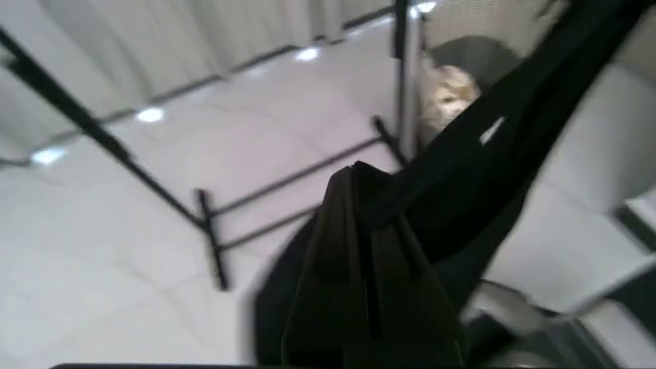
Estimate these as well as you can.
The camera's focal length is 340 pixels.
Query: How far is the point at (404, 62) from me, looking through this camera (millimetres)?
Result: Close to 854 mm.
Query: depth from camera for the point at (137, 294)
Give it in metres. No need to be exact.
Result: 1.07 m, roughly.
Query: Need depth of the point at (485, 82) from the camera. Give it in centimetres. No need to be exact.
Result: I'd estimate 114 cm.
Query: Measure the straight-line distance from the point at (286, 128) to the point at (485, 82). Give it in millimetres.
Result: ~762 mm
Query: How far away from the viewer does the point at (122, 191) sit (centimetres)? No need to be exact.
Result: 131 cm or so.
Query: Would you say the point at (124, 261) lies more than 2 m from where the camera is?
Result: nope
